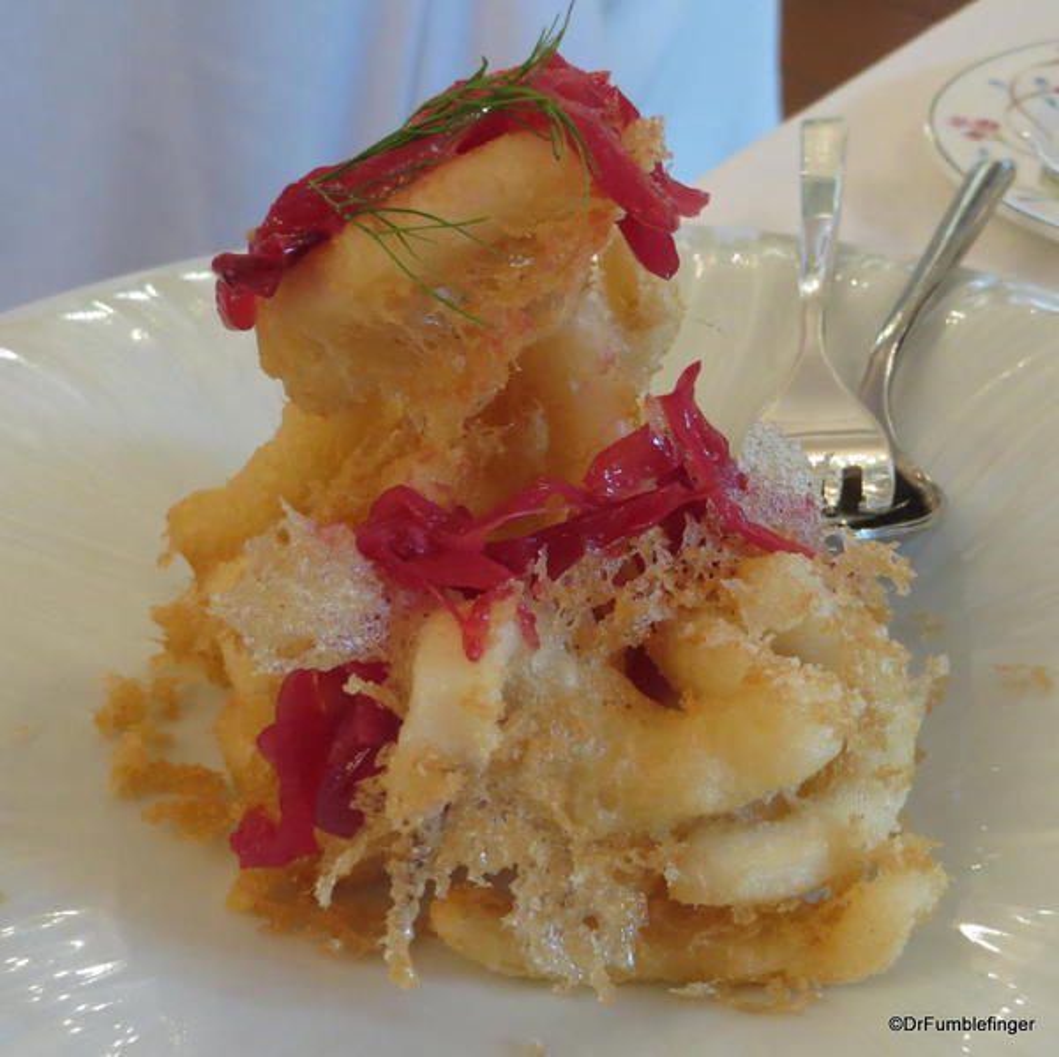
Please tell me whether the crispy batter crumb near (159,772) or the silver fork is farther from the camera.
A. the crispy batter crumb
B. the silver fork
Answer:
B. the silver fork
